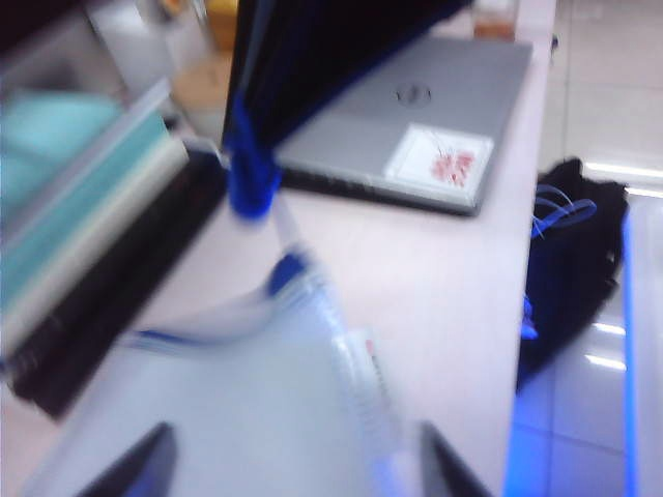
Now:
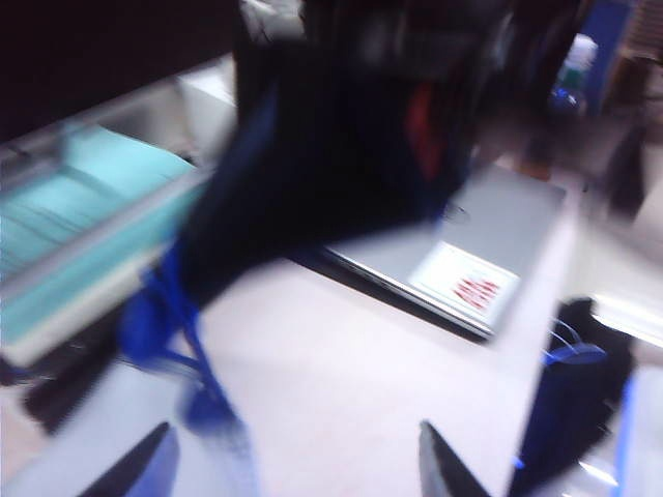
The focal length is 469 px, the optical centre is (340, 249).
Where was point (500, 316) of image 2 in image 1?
[481, 184]
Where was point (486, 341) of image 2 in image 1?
[471, 215]
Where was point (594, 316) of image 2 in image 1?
[582, 174]
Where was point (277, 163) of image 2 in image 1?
moved
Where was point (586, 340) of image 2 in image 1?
[576, 199]
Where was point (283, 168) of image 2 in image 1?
moved
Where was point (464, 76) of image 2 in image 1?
out of view
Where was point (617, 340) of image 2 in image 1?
[609, 192]
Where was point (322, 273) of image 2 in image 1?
[293, 190]
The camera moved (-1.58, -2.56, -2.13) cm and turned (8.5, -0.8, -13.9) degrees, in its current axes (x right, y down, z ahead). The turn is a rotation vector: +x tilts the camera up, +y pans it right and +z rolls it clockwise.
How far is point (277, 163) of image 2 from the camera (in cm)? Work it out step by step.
In image 1: it moved, so can't triangulate
Depth by eye: about 12.3 cm
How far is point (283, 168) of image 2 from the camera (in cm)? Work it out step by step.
In image 1: it moved, so can't triangulate
Depth by eye: about 12.4 cm
